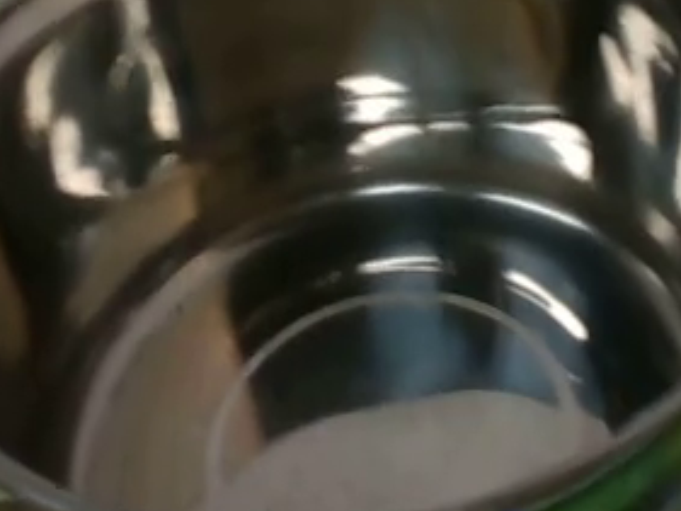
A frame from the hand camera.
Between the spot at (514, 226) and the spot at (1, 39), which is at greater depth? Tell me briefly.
The spot at (514, 226) is the farther one.
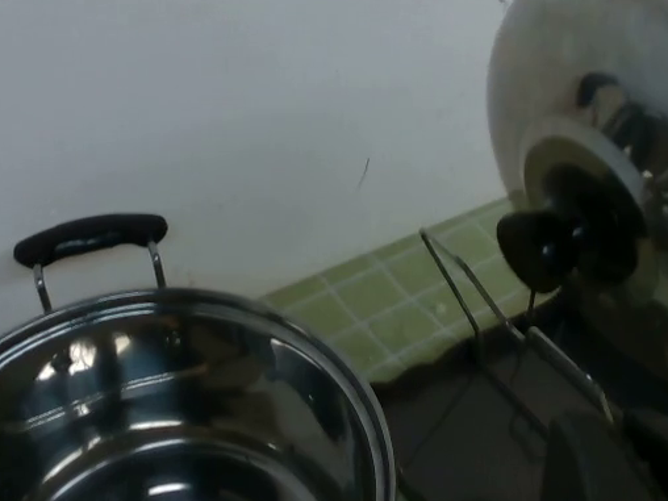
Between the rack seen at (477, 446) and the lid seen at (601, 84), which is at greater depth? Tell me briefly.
The rack is the farther one.
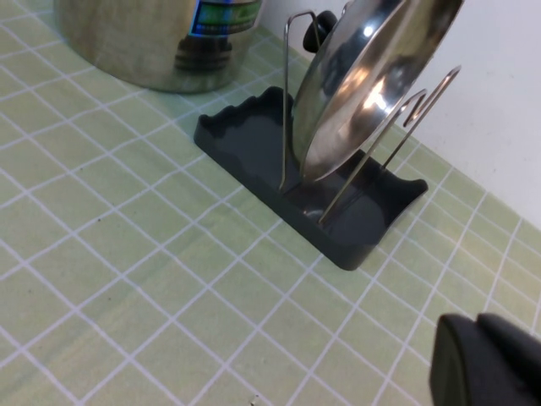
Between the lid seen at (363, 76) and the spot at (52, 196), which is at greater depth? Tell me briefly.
The lid seen at (363, 76) is the farther one.
